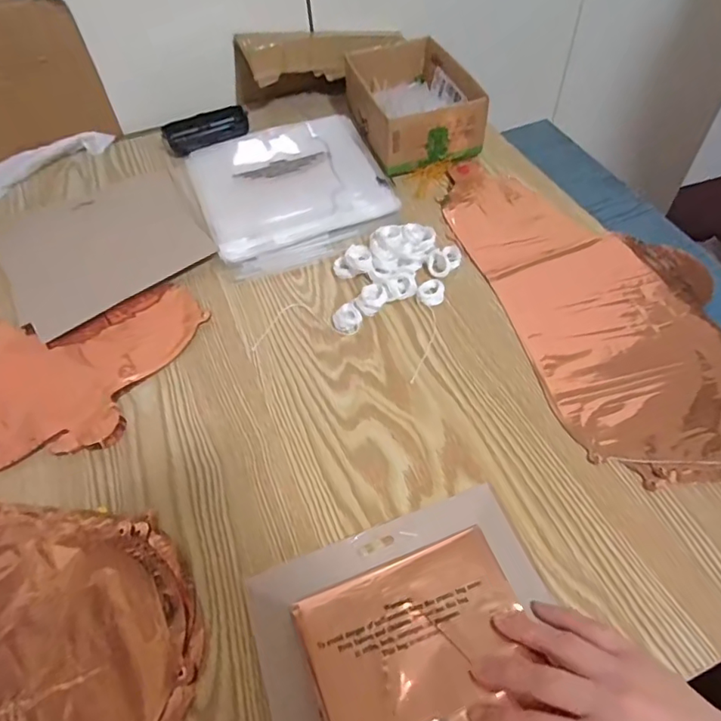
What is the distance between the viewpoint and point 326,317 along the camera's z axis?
51.6 cm

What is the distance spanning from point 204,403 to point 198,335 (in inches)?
3.17

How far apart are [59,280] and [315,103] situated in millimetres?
449

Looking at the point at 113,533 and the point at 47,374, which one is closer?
the point at 113,533

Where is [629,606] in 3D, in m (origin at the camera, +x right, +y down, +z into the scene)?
(0.179, 0.163, 0.350)

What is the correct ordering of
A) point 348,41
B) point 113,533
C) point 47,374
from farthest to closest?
1. point 348,41
2. point 47,374
3. point 113,533

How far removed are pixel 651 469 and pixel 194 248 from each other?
482 millimetres

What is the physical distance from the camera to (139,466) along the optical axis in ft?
1.422

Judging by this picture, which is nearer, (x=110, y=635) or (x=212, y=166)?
(x=110, y=635)

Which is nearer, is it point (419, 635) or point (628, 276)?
point (419, 635)

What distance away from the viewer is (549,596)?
13.93 inches

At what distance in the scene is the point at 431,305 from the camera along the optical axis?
0.518 m

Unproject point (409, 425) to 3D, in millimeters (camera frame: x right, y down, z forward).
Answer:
(41, 55, 439)

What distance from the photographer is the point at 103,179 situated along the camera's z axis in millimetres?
676

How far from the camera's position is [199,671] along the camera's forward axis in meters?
0.341

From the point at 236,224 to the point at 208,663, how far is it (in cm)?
42.8

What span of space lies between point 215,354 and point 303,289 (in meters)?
0.113

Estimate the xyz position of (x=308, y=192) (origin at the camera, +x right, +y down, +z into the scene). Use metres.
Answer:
(-0.061, -0.197, 0.618)

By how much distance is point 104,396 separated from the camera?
1.534ft

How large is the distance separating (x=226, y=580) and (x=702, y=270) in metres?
0.539

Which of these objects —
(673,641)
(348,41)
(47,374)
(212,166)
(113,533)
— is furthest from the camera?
(348,41)

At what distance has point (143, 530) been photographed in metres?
0.396

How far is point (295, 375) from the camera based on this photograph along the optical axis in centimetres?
47.9
